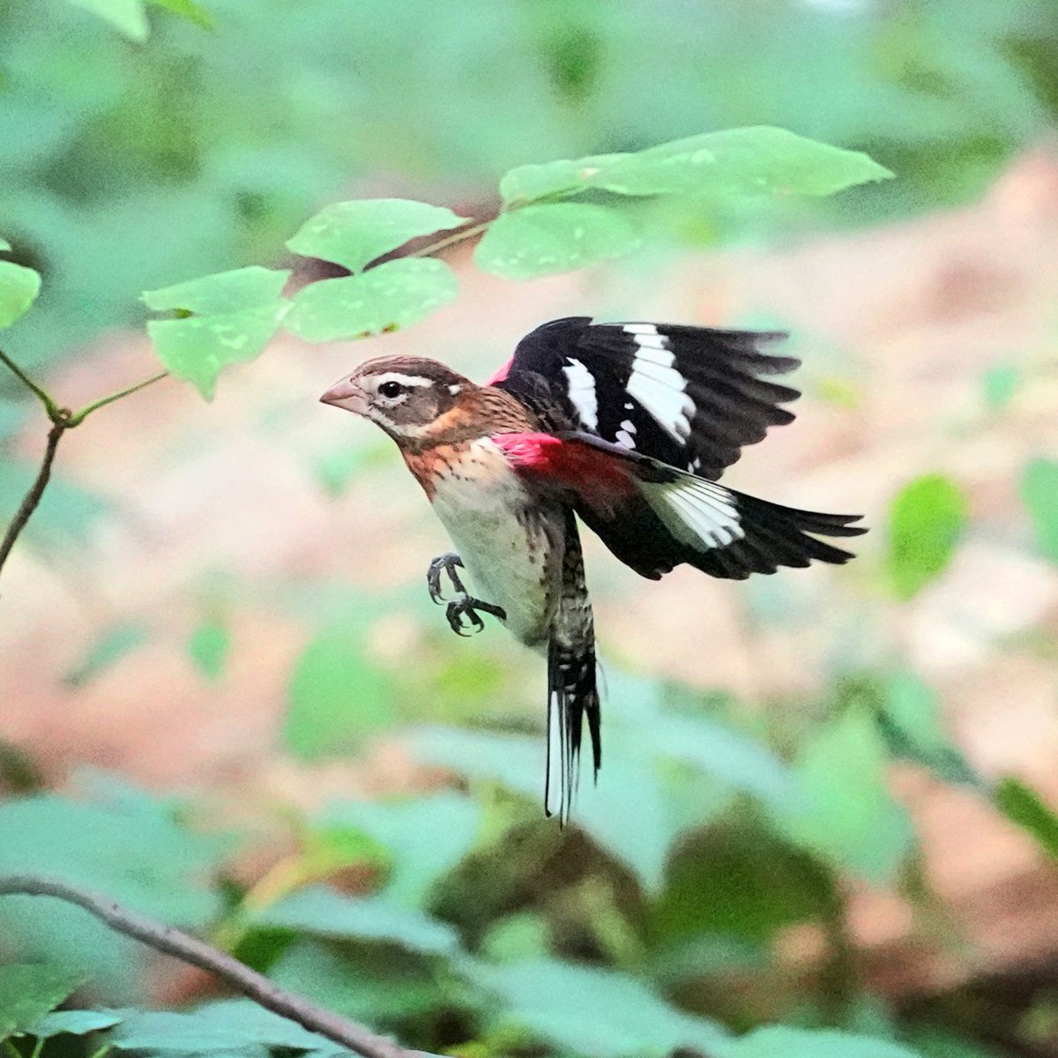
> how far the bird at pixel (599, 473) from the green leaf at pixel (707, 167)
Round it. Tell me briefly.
About 8 centimetres.
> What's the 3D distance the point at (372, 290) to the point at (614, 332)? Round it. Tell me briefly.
approx 8 centimetres
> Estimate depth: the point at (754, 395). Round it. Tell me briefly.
50 centimetres, roughly.
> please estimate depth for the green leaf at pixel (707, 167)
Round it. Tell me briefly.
47 centimetres.
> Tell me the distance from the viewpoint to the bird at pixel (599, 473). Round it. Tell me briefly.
Maybe 45 centimetres.
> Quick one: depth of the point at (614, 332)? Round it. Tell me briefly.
Roughly 51 centimetres from the viewpoint.
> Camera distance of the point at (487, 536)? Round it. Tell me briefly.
Maybe 47 centimetres.
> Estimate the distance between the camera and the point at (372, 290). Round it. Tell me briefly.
The point at (372, 290) sits about 45 centimetres away.
